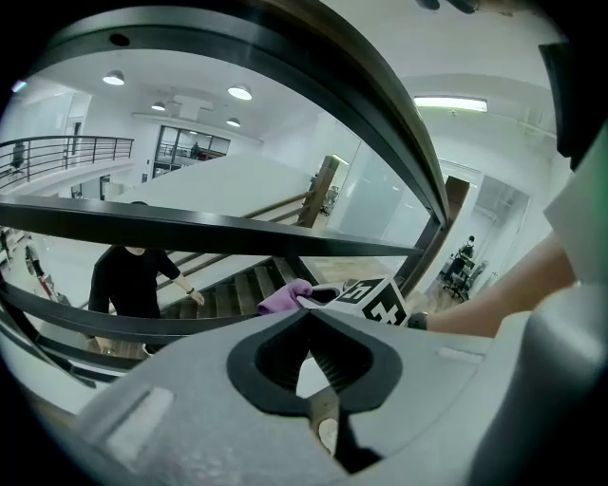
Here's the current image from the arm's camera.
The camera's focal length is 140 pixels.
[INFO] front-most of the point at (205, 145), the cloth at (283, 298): cloth at (283, 298)
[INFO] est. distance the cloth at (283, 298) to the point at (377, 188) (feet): 11.3
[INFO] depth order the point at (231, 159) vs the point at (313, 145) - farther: point at (313, 145)
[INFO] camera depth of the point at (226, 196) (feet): 4.5
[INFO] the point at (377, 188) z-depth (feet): 9.7
